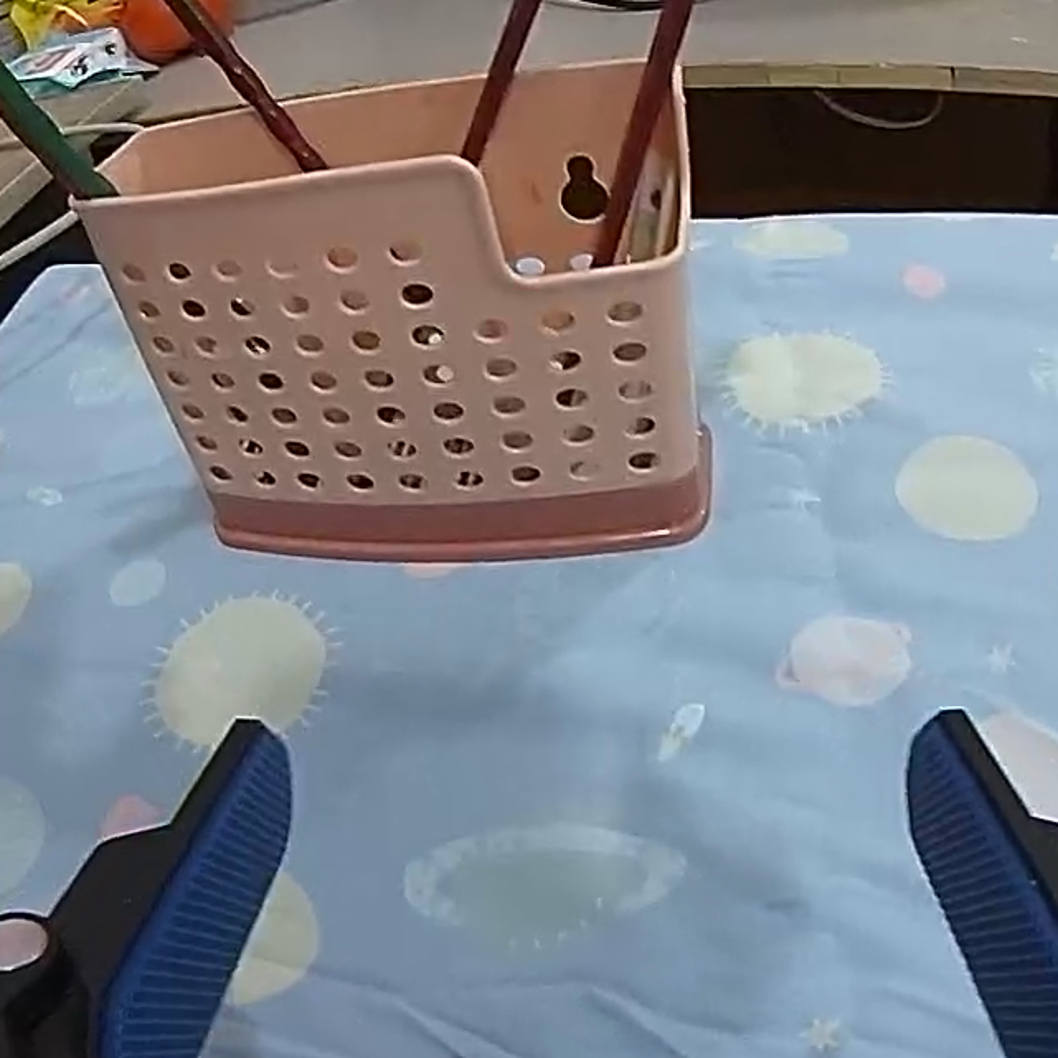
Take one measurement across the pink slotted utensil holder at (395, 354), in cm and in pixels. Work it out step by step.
Actual size ≈ 16.0 cm
Opposite edges: (374, 88), (417, 560)
Size in pixels = sqrt((417 - 374)^2 + (560 - 88)^2) = 474 px
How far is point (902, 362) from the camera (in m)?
0.40
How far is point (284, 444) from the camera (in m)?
0.33
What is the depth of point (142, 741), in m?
0.30
